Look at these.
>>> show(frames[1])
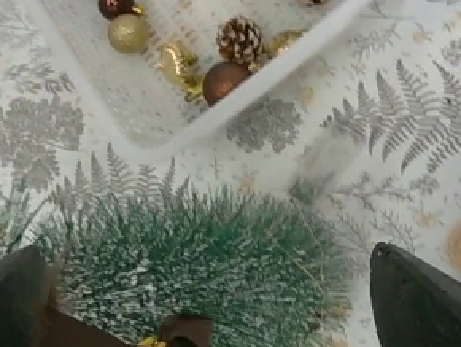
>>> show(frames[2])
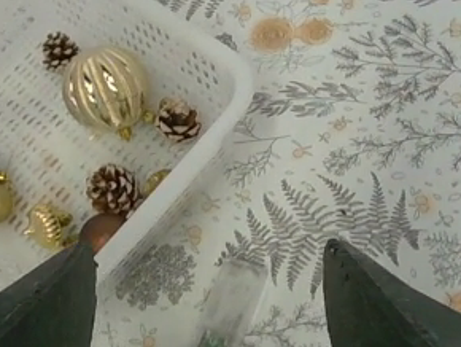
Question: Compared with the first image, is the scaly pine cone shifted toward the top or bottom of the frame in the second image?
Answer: Bottom.

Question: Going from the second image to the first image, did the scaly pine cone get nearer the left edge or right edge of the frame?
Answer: Right edge.

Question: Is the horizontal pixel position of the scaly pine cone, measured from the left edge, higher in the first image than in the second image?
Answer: Yes.

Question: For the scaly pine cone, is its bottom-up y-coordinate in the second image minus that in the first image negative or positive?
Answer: Negative.

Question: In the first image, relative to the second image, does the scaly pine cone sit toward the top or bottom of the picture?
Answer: Top.

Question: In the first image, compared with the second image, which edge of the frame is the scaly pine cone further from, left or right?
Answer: Left.

